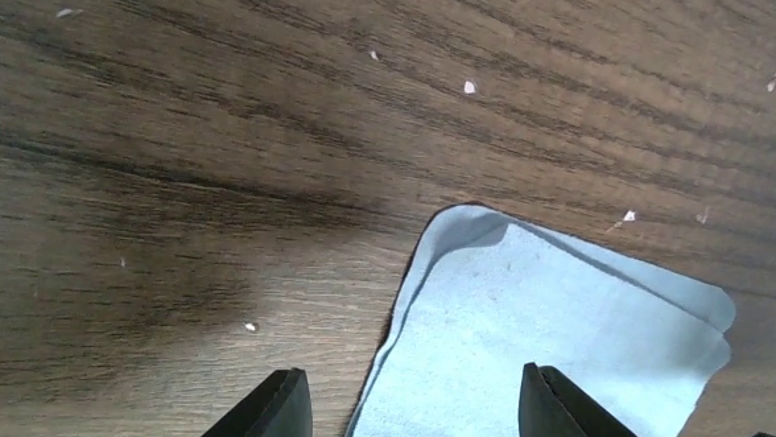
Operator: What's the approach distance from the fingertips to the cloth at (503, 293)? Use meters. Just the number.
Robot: 0.046
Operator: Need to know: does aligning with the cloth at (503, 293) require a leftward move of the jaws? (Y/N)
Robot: N
